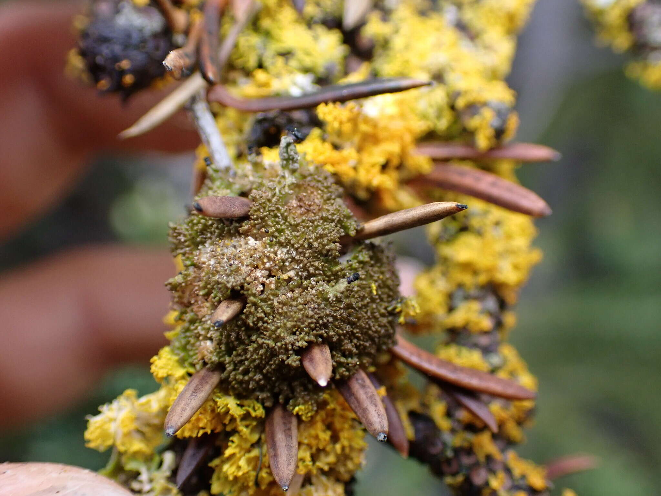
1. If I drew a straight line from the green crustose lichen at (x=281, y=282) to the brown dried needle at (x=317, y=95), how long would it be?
0.019 m
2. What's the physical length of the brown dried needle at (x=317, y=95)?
0.020 m
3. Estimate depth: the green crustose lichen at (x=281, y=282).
0.057 m
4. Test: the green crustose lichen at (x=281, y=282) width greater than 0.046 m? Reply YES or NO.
NO
